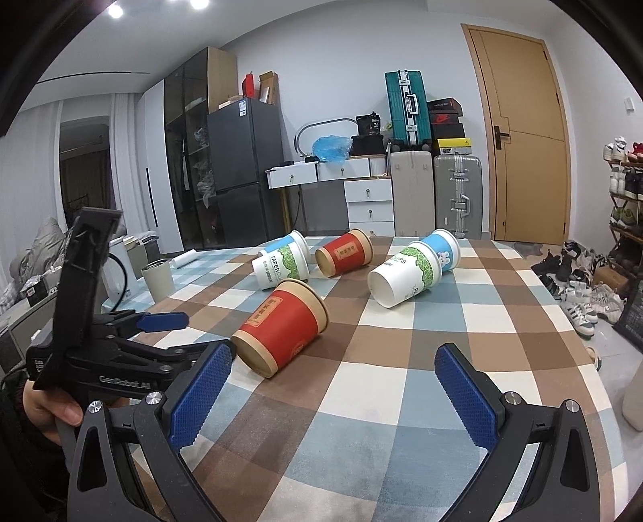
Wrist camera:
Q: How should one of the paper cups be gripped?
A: Gently, so it isn't crushed
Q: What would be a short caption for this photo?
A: Paper cups on a checked tablecloth
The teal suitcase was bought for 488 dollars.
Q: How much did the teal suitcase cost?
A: 488 dollars
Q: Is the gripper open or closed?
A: The gripper is open.
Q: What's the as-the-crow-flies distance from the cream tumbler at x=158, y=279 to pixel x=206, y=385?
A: 634mm
